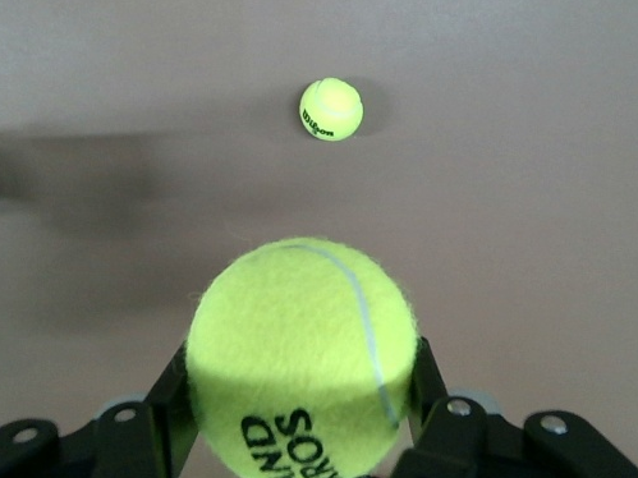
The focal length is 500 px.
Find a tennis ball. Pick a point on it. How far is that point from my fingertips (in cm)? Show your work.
Where the fingertips would meet: at (305, 358), depth ≈ 16.4 cm
Tennis ball: at (302, 339), depth ≈ 11.2 cm
Forward = object depth - fingertip depth = 11.2 - 16.4 = -5.2 cm
Right of the fingertips ≈ 0.3 cm
Down from the fingertips ≈ -2.3 cm
Straight-line distance = sqrt(forward^2 + right^2 + down^2) = sqrt((-5.2)^2 + 0.3^2 + (-2.3)^2) = 5.7 cm
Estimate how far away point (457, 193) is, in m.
0.594
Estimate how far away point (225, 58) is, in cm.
56.0
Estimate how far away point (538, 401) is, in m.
0.667
